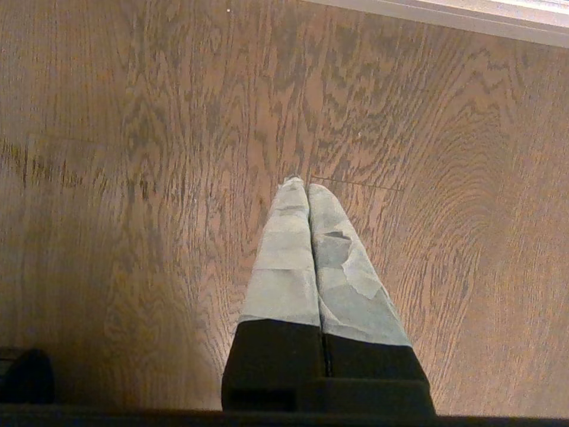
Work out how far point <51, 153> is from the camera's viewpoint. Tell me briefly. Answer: Roughly 51.9 centimeters.
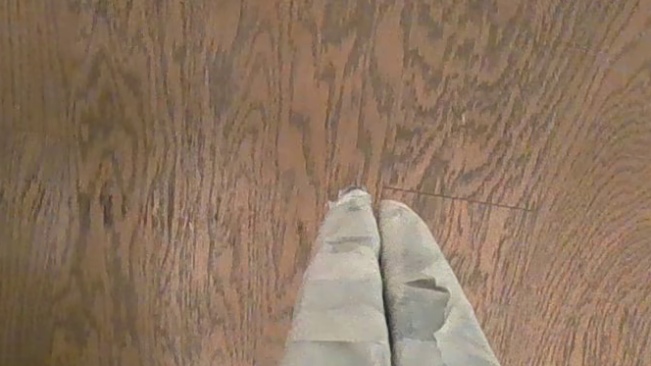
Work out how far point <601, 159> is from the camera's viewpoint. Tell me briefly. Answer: Roughly 55.2 centimeters.
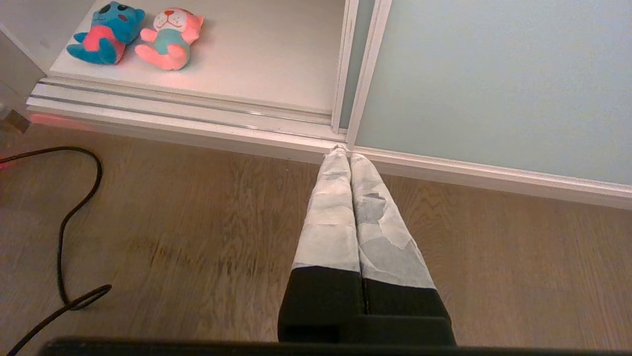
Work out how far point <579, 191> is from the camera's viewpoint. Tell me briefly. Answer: Roughly 79.4 centimeters.
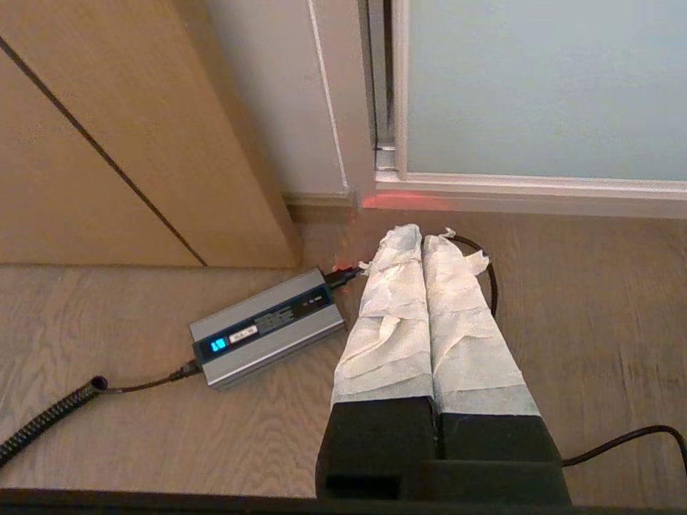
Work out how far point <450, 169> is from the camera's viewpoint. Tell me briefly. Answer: Roughly 77.5 centimeters.
